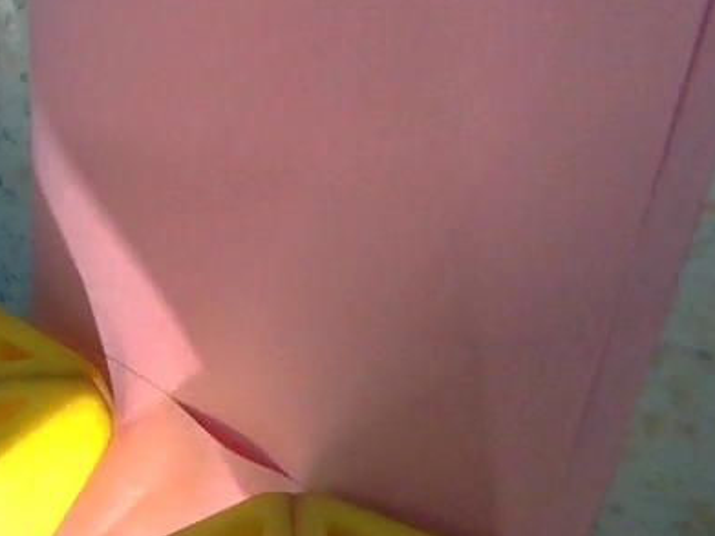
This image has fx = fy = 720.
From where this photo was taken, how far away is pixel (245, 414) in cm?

The picture puts pixel (245, 414) at a depth of 10.0 centimetres.

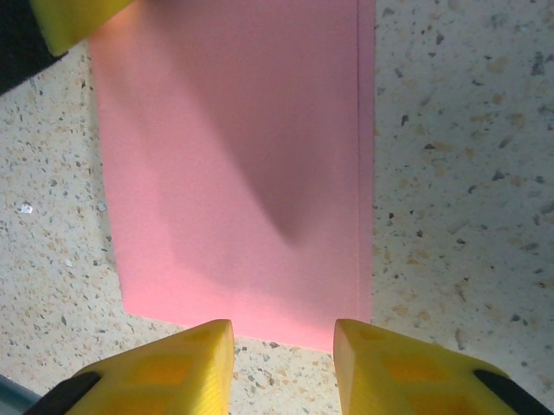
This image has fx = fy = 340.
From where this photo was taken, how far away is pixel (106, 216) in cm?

The picture puts pixel (106, 216) at a depth of 13.9 centimetres.

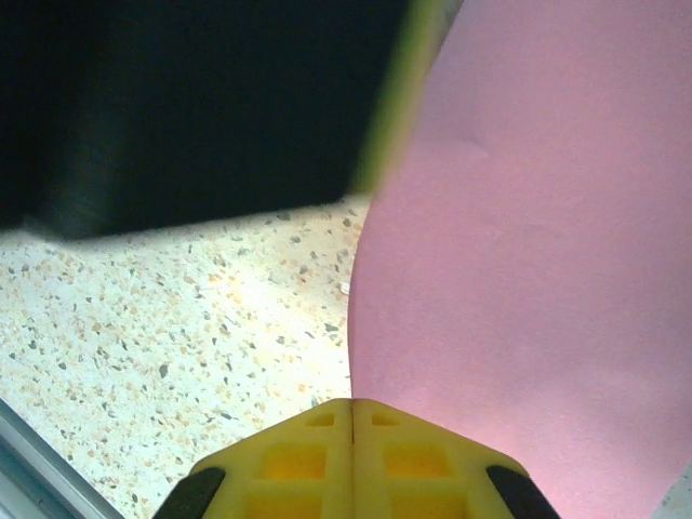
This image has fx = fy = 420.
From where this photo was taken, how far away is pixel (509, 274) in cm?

The picture puts pixel (509, 274) at a depth of 11.4 centimetres.

